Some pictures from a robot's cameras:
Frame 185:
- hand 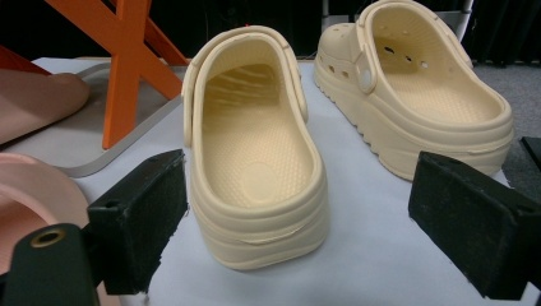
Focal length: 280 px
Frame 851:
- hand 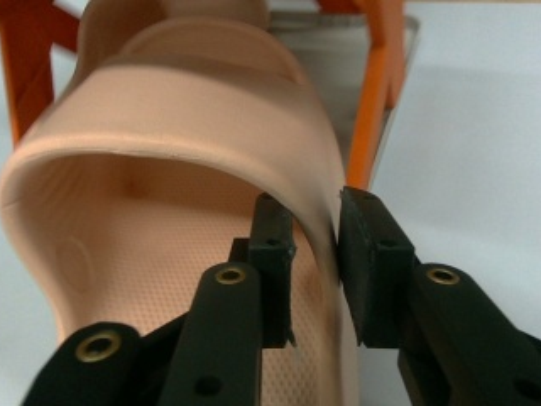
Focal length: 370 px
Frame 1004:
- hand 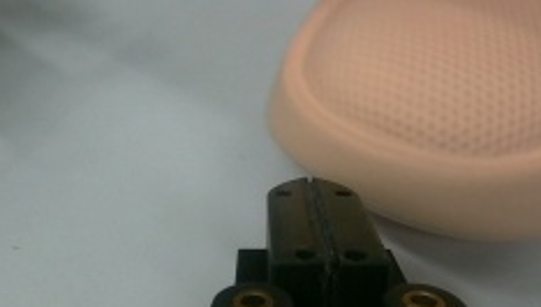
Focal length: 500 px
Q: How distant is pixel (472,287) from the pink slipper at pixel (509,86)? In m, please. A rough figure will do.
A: Roughly 0.06m
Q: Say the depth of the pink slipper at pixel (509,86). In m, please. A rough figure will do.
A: Roughly 0.09m
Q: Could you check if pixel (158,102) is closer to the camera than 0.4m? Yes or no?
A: Yes
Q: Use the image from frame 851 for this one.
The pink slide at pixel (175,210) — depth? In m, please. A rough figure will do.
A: Roughly 0.17m
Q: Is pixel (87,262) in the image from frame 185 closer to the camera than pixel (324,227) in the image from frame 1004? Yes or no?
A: Yes
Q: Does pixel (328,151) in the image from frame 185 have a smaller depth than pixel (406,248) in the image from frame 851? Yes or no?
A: No
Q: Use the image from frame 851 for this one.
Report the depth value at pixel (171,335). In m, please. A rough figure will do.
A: Roughly 0.06m
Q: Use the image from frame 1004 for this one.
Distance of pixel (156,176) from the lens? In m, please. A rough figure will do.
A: Roughly 0.17m
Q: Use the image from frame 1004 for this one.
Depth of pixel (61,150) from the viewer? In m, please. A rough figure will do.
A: Roughly 0.19m
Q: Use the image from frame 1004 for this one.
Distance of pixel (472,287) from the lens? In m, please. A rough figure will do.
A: Roughly 0.13m
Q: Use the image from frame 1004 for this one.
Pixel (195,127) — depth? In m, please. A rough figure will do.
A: Roughly 0.18m
